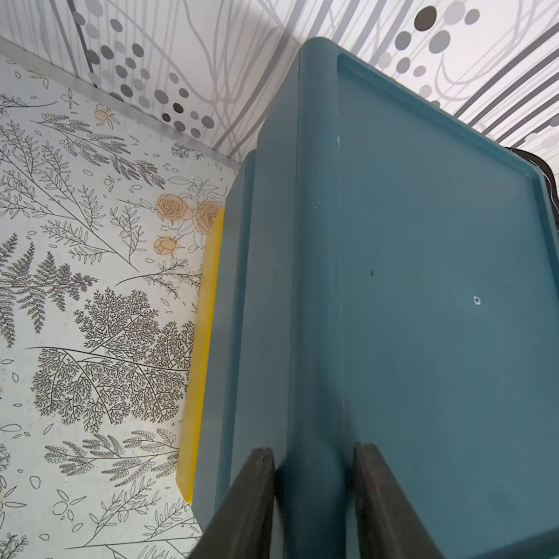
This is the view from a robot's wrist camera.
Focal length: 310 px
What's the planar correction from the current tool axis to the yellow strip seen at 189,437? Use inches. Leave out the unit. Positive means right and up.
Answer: -3.4, -4.2
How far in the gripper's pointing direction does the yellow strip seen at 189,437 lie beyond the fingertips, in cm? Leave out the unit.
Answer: 9.2
